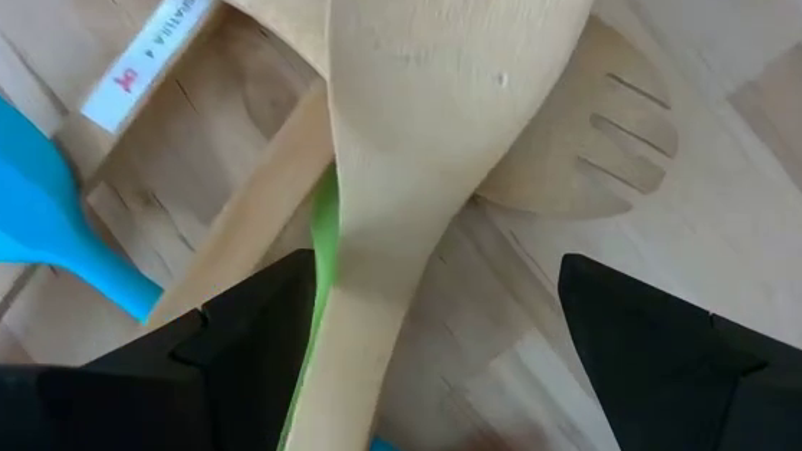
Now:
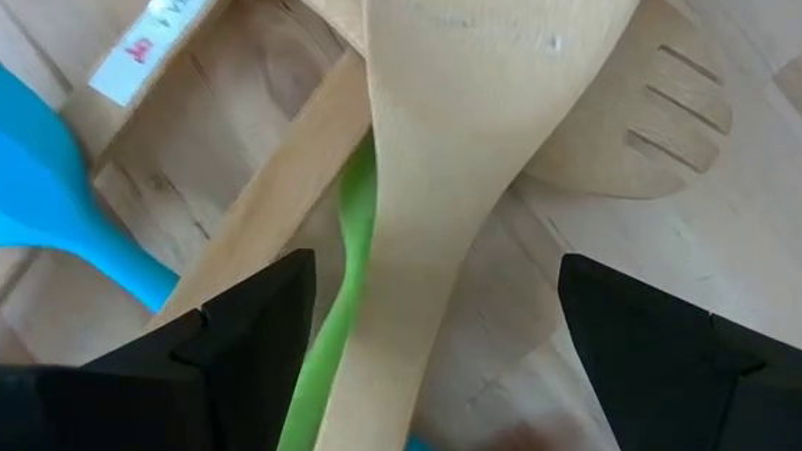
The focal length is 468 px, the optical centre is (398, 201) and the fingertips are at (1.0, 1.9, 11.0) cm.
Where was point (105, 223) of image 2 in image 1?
[95, 240]
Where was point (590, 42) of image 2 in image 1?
[533, 78]
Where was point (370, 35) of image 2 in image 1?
[331, 71]
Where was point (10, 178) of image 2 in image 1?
[7, 201]
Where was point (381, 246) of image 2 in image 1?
[345, 260]
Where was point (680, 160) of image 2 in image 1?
[625, 182]
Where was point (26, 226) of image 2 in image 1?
[21, 243]
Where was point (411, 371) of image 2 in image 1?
[374, 375]
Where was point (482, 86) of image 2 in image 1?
[434, 119]
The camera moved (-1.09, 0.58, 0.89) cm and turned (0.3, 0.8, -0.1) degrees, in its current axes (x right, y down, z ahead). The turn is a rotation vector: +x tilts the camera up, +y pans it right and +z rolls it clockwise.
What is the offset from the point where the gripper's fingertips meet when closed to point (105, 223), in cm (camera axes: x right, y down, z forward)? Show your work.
Same point in image 1: (95, 240)
Lens distortion: small
With the camera's turn undone = (95, 240) rotated by (-0.3, -0.8, 0.1) degrees = (85, 242)
Parallax in x = 85 - 105 = -20 px
Pixels from centre = 85 - 398 = -313 px
Depth = (focal length * move right - pixels from centre * move ahead) / parallax = (468 * (-1.09) - (-313) * 0.89) / (-20) = (-510.12 - (-278.57)) / (-20) = -231.55 / (-20) = 11.6 cm
Right of the camera = (x - centre x) * depth / focal length = (105 - 398) * 11.6 / 468 = -7.3 cm
Down from the camera = (y - centre y) * depth / focal length = (223 - 201) * 11.6 / 468 = 0.5 cm
From the fingertips = (right, down, depth) - fingertips = (-7.3, 0.5, 11.6) - (1.0, 1.9, 11.0) = (-8.3, -1.4, 0.6) cm
Between the fingers? no
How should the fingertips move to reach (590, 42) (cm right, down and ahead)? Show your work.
Same point in image 1: (533, 78)
Lens distortion: small
With the camera's turn undone = (533, 78) rotated by (-0.3, -0.8, 0.1) degrees = (526, 81)
Parallax in x = 526 - 590 = -64 px
Pixels from centre = 526 - 398 = 128 px
Depth = (focal length * move right - pixels from centre * move ahead) / parallax = (468 * (-1.09) - 128 * 0.89) / (-64) = (-510.12 - 113.92) / (-64) = -624.04 / (-64) = 9.8 cm
Right of the camera = (x - centre x) * depth / focal length = (590 - 398) * 9.8 / 468 = 4.0 cm
Down from the camera = (y - centre y) * depth / focal length = (42 - 201) * 9.8 / 468 = -3.3 cm
From the fingertips = (right, down, depth) - fingertips = (4.0, -3.3, 9.8) - (1.0, 1.9, 11.0) = (3.0, -5.2, -1.2) cm
Between the fingers? no
